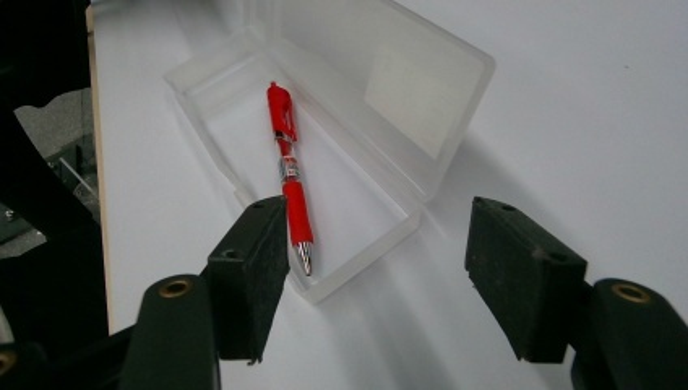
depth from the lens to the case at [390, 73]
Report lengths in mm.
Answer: Approximately 165 mm.
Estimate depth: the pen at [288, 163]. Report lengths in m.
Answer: 0.208 m, roughly.
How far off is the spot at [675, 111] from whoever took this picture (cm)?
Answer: I'd say 19.2 cm.
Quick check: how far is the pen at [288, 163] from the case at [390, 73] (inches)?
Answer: They're about 3.1 in apart.
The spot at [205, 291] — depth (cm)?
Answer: Looks like 6.6 cm.
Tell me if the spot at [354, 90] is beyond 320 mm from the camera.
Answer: No.
